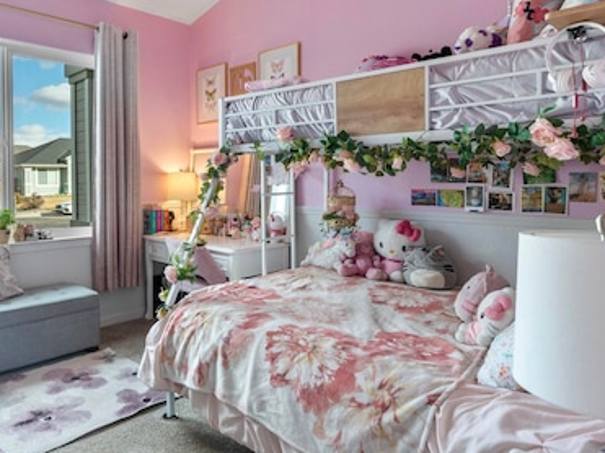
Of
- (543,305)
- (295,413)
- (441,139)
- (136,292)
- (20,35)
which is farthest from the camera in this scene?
(136,292)

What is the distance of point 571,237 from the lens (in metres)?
0.79

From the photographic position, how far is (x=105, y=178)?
362cm

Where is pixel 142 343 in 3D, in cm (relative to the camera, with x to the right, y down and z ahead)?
(-127, 91, 352)

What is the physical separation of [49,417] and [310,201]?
2.34 m

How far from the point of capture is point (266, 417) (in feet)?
6.19

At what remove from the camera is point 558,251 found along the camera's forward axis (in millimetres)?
756

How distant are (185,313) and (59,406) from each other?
0.98m

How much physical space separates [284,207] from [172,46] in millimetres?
2035

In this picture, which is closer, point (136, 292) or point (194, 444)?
point (194, 444)

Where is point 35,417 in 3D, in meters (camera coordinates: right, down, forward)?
(-1.46, 1.04, 2.38)

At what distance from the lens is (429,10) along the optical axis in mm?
3026

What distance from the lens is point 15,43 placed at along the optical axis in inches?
122

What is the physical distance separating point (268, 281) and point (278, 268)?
2.76 ft

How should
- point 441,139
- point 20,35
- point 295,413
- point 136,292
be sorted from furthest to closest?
point 136,292
point 20,35
point 441,139
point 295,413

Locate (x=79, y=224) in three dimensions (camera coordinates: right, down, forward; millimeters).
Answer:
(-2002, -18, 3804)

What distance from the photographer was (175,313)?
2.36 meters

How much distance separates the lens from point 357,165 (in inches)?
99.3

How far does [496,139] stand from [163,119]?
3.17m

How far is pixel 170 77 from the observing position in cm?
426

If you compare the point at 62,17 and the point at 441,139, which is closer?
the point at 441,139

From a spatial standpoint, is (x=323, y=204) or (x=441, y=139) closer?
(x=441, y=139)

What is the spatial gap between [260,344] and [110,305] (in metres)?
2.51
